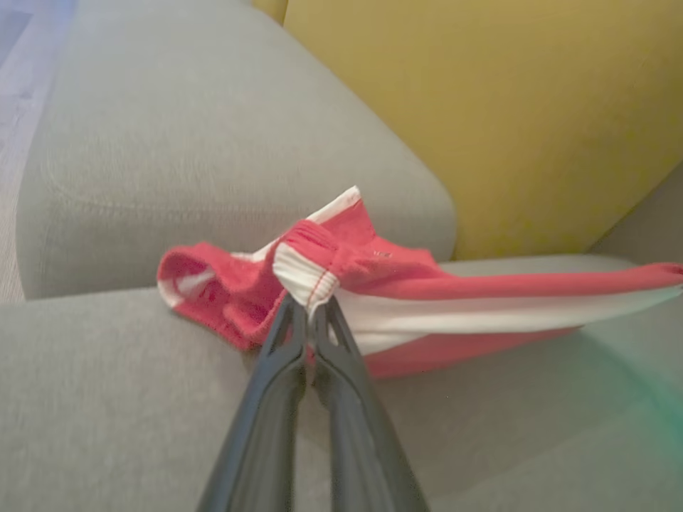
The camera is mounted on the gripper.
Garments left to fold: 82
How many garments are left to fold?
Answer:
There are 82 garments left to fold.
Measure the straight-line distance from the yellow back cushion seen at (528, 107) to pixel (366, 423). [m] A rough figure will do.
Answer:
0.57 m
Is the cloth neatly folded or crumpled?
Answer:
The cloth is crumpled.
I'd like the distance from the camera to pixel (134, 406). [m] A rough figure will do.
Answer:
0.14 m
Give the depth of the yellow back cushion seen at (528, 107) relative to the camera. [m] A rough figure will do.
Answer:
0.51 m
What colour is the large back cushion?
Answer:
The large back cushion is yellow.
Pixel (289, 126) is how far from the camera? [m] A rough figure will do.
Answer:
0.46 m
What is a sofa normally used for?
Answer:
A sofa is normally used for sitting or lounging on.
